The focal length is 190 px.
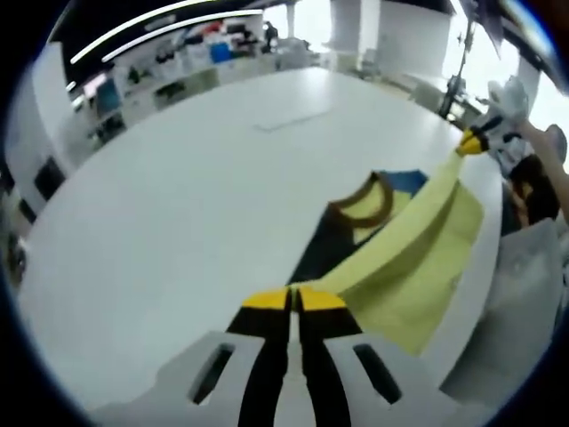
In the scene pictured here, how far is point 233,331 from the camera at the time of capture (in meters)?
0.065

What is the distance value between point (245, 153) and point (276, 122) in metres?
0.149

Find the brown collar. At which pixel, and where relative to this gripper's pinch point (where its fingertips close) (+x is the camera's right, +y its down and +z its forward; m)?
(364, 200), offset (0.118, -0.064, 0.158)

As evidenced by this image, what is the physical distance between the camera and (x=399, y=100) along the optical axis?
63.1cm

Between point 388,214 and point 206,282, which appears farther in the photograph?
point 388,214

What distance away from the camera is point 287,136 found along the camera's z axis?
40.7 cm

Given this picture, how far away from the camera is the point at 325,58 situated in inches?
80.74

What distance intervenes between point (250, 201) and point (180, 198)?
0.134 metres

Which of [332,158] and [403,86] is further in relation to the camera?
[403,86]

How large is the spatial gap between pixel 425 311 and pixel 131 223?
1.592 feet

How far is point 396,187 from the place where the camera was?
11.71 inches

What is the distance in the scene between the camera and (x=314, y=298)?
0.319ft

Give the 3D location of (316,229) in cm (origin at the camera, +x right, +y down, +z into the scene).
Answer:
(3.3, 2.7, 24.6)

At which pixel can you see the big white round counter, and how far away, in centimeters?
(196, 205), 28.9 centimeters

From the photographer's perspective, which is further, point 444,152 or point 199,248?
point 444,152

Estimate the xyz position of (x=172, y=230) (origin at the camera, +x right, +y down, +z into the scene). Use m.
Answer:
(-0.190, 0.035, 0.257)

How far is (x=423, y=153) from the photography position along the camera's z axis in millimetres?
383

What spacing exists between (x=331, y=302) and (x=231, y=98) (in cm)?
73.8

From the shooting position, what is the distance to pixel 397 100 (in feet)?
2.088
